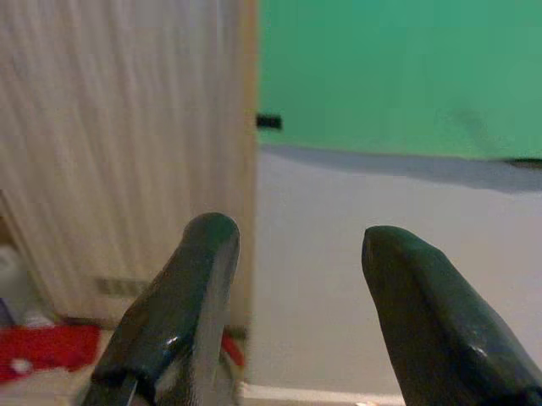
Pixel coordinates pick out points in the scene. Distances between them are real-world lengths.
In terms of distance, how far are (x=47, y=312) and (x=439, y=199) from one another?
3.241 feet

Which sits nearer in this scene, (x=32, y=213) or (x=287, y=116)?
(x=287, y=116)

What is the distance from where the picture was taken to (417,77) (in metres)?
0.40

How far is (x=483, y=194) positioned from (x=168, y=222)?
0.59 m

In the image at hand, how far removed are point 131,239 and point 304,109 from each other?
0.53 m

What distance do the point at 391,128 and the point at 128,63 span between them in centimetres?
43.6

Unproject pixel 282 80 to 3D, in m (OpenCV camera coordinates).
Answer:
(0.012, -0.149, 0.413)

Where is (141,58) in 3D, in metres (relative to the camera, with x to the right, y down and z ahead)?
(-0.218, -0.240, 0.563)

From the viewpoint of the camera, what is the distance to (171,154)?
0.65 metres

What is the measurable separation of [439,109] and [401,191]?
125 millimetres

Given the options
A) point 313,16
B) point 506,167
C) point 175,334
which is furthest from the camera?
point 506,167

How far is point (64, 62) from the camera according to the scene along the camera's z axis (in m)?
0.57

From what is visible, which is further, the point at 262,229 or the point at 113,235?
the point at 113,235

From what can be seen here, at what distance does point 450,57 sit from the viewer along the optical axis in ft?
1.26

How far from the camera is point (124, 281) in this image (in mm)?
837

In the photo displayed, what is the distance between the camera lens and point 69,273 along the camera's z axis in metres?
0.83

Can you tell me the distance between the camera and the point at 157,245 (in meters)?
0.78

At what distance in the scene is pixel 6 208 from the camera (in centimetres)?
74.2

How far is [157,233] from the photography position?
0.76 m

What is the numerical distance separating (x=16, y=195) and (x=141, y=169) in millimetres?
293

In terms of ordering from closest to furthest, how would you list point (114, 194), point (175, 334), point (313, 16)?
point (175, 334)
point (313, 16)
point (114, 194)

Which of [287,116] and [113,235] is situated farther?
[113,235]

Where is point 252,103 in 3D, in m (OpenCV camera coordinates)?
(-0.024, -0.121, 0.412)
